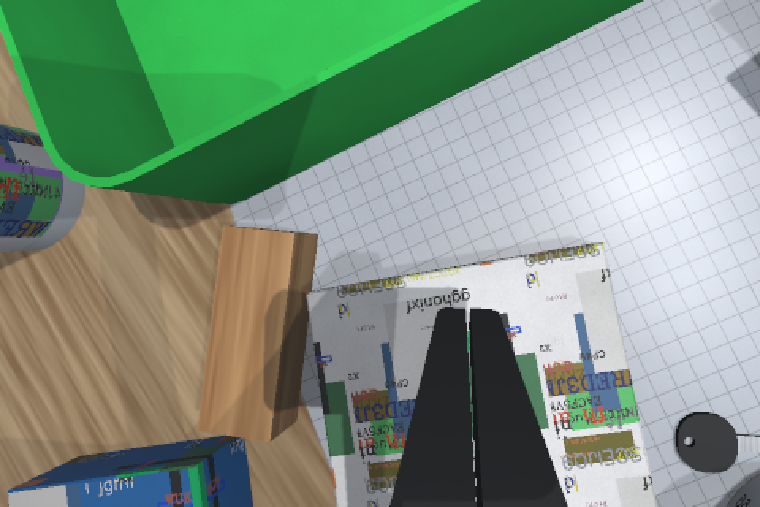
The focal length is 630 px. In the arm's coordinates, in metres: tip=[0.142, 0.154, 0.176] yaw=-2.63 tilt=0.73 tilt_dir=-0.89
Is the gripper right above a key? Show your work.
Key: at (725, 444)
Where the gripper would land if lowered straight down: (487, 288)
Offset right in the image ≈ 0.091 m
Offset up in the image ≈ -0.058 m
Image right, in the arm's axes = (cos(yaw), sin(yaw)) = (cos(-2.63), sin(-2.63)) = (-0.872, -0.490)
Image up, in the arm's axes = (-sin(yaw), cos(yaw)) = (0.490, -0.872)
Move = offset right × image right + offset up × image up = 0.091 × (-0.872, -0.490) + (-0.058) × (0.490, -0.872) = (-0.108, 0.006) m
New position = tip + move = (0.142, 0.154) + (-0.108, 0.006) = (0.034, 0.160) m
Length of the move = √((-0.108)² + 0.006²) = 0.108 m
Lined up (within 0.02 m)? 0.108 ≥ 0.02, so no
